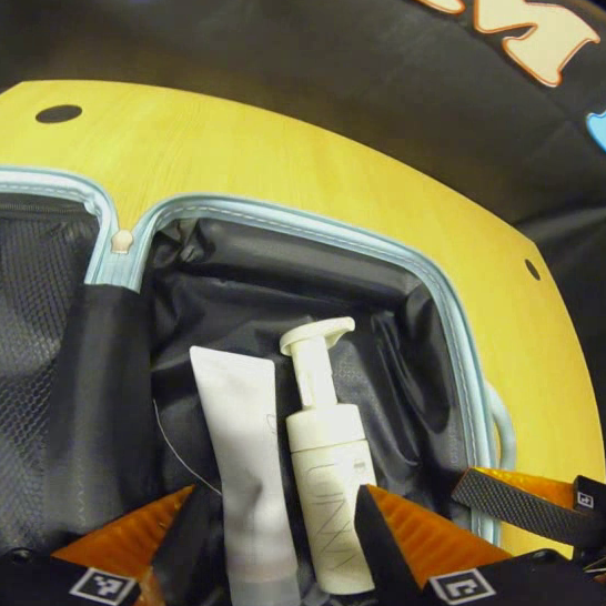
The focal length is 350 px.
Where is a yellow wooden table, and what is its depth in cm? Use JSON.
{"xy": [259, 154], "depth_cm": 34.5}
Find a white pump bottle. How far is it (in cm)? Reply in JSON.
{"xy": [331, 476], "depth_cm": 17.0}
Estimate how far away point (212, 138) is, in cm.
33.0
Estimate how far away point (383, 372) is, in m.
0.254
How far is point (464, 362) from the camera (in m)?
0.218
